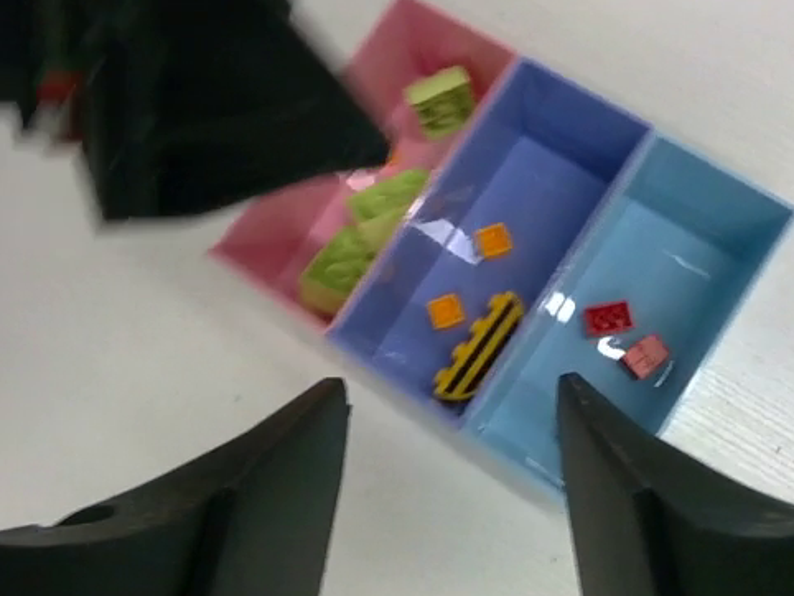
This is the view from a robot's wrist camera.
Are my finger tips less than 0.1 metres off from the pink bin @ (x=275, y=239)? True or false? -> False.
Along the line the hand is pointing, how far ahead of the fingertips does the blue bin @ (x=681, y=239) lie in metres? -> 0.173 metres.
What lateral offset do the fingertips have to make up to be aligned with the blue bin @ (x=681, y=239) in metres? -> 0.119 metres right.
